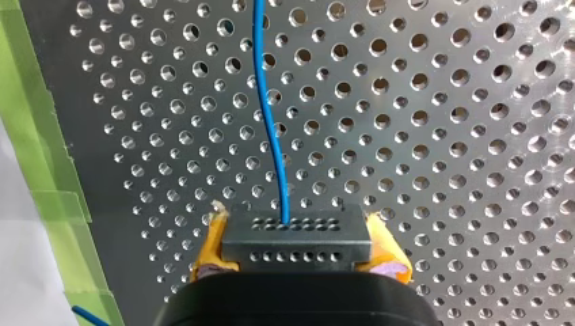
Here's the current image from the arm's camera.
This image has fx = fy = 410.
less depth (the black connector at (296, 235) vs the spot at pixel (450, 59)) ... The black connector at (296, 235).
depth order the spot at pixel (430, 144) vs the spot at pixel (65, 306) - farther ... The spot at pixel (65, 306).
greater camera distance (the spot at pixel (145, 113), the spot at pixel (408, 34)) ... The spot at pixel (145, 113).
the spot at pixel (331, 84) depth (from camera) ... 227mm.
